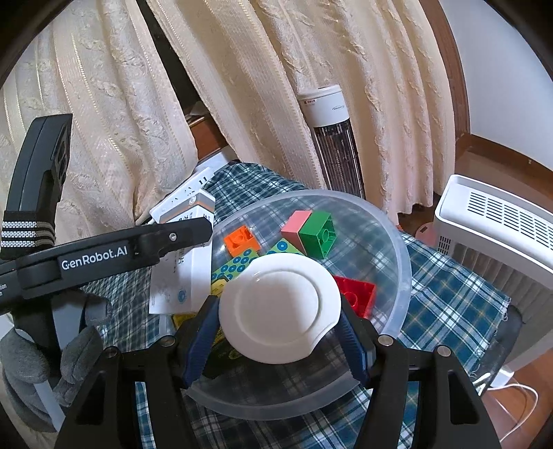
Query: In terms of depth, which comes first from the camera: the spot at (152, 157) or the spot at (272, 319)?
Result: The spot at (272, 319).
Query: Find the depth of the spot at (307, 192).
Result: 23 cm.
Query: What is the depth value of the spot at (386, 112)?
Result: 61 cm.
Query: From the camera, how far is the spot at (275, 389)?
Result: 13 cm.
